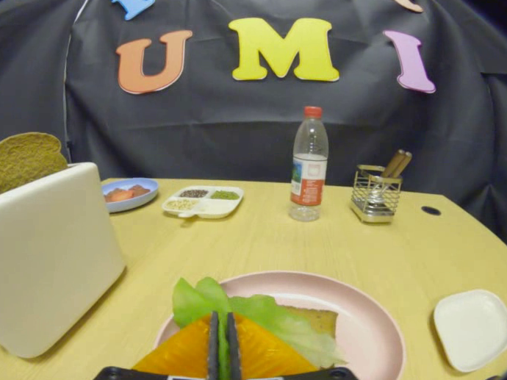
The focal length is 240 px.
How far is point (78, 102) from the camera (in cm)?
71.5
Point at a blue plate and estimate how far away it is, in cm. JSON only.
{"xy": [117, 206], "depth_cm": 47.8}
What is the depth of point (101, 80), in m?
0.689
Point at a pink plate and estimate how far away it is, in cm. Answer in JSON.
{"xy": [369, 337], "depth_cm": 16.0}
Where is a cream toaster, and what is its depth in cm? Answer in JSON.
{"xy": [32, 228], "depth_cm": 14.2}
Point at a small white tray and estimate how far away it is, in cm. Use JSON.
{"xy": [206, 208], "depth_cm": 47.9}
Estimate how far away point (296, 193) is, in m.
0.430
